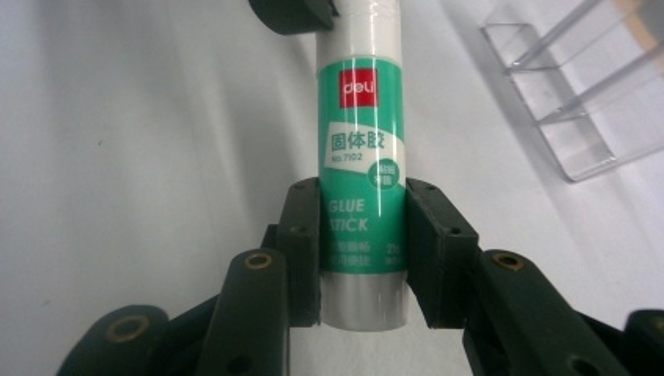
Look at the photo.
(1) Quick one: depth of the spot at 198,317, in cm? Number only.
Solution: 6.3
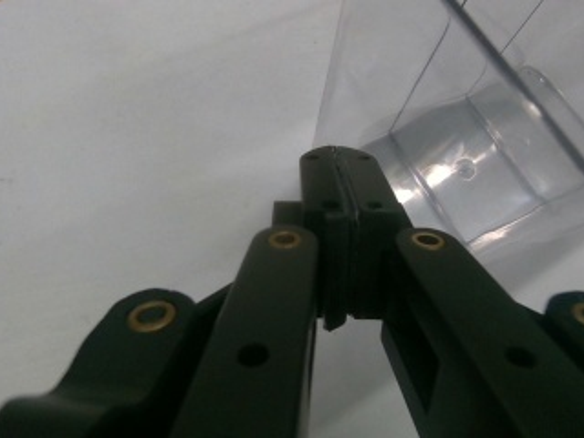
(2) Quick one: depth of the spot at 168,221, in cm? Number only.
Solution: 14.3
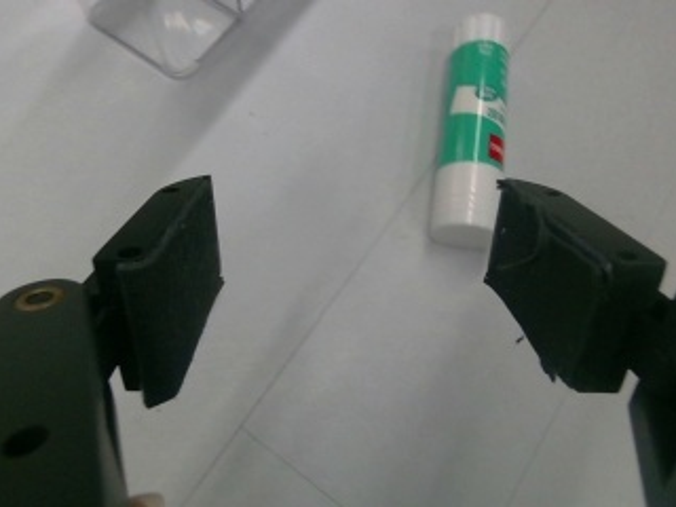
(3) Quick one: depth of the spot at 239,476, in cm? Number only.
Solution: 15.8
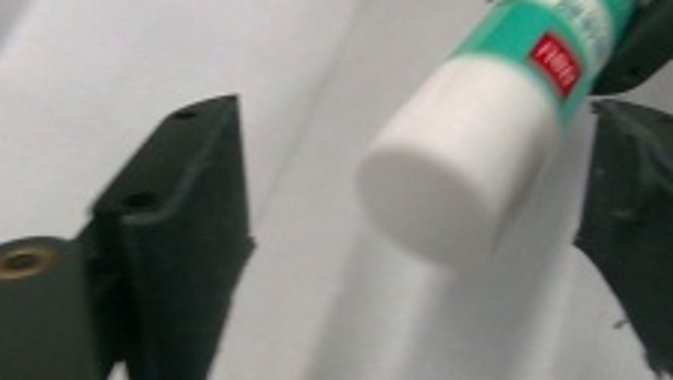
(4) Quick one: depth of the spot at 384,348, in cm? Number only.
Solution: 15.9
